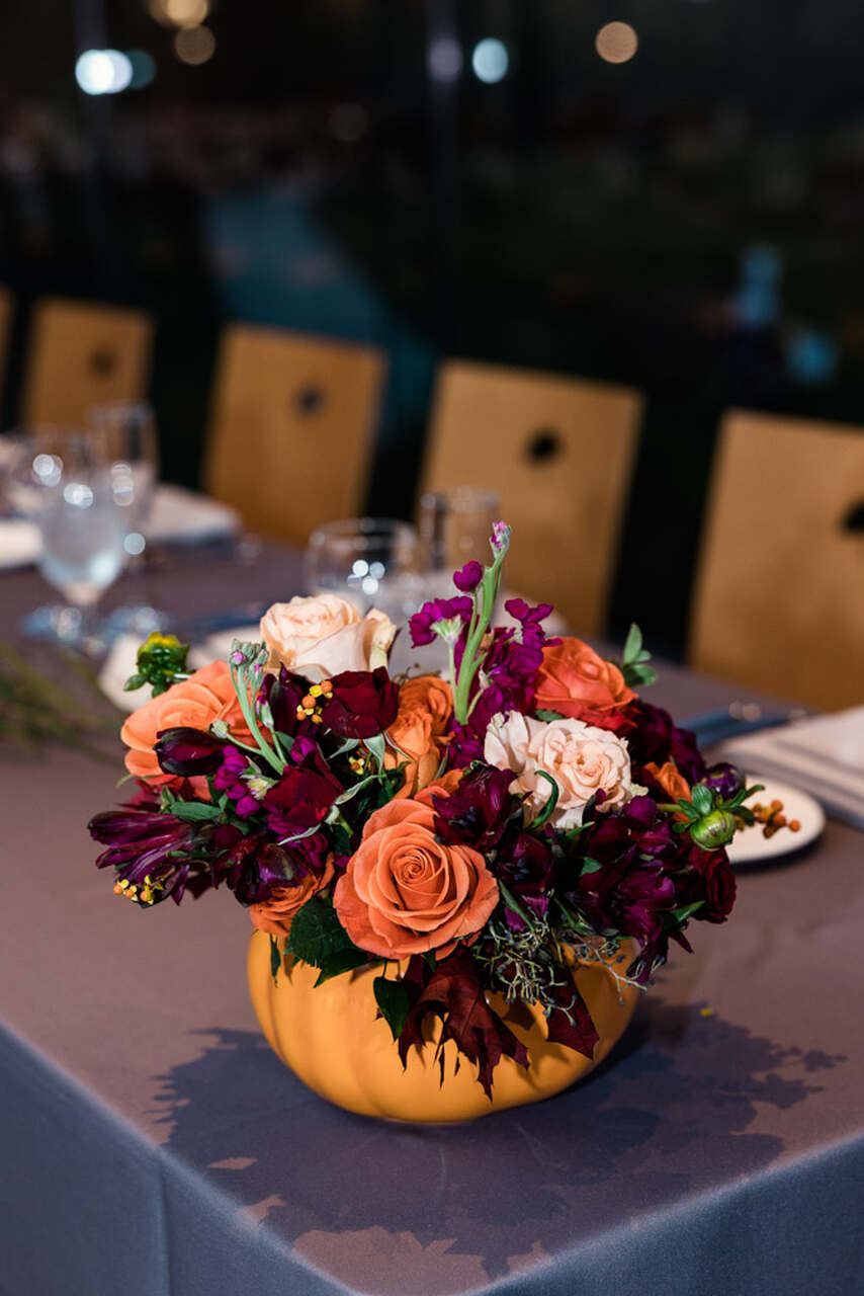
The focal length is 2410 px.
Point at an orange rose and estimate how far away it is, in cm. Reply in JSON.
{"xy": [412, 884], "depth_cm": 117.5}
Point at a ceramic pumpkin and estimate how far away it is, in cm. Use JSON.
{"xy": [373, 1060], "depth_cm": 126.7}
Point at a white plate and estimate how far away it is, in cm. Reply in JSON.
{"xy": [782, 837], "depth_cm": 160.3}
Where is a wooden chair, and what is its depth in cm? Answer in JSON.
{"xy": [541, 475], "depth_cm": 276.6}
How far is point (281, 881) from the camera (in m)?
1.205
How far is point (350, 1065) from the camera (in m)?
1.274
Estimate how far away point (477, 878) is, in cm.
118.6
